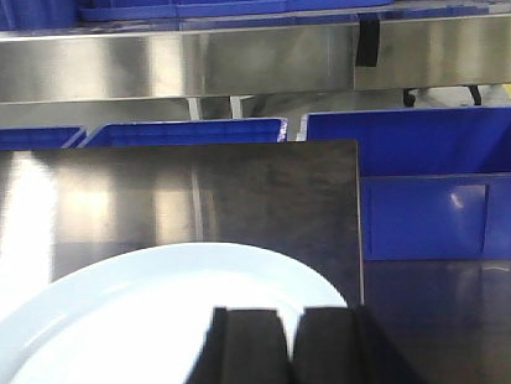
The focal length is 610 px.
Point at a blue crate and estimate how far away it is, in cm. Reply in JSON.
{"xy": [464, 182], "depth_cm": 101.3}
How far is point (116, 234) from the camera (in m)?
0.43
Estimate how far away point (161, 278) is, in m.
0.36
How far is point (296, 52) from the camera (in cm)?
52.5
